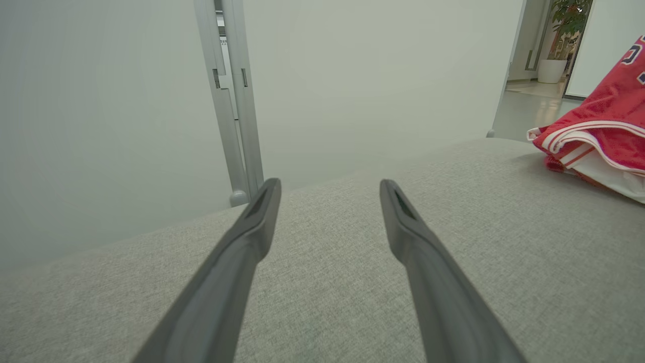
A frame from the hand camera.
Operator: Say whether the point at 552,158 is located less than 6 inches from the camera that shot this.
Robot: No
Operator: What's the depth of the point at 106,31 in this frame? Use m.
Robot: 0.367
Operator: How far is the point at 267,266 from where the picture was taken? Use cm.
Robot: 19.0
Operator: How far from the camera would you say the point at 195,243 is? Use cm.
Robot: 22.1
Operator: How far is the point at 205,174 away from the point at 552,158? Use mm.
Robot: 606
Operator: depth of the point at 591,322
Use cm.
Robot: 14.1
